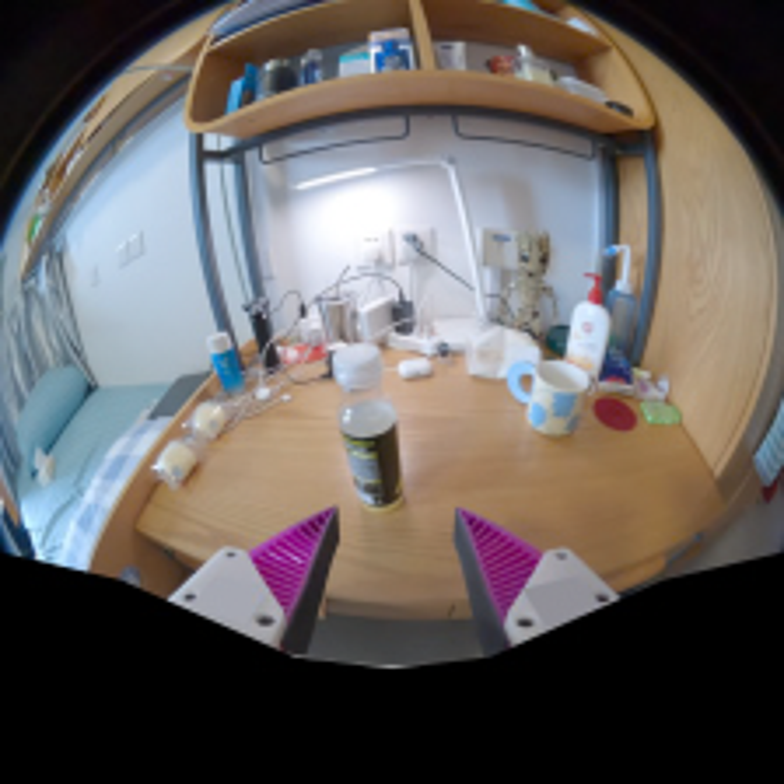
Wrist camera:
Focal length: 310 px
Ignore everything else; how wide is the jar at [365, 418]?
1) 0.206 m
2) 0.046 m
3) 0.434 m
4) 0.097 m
2
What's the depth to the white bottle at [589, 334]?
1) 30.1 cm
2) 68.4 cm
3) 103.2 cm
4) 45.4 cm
4
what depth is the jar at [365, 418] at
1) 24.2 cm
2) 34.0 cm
1
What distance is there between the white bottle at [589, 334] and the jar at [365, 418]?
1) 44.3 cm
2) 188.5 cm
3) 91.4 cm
1
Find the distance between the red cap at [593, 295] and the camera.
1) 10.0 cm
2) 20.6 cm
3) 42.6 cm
3
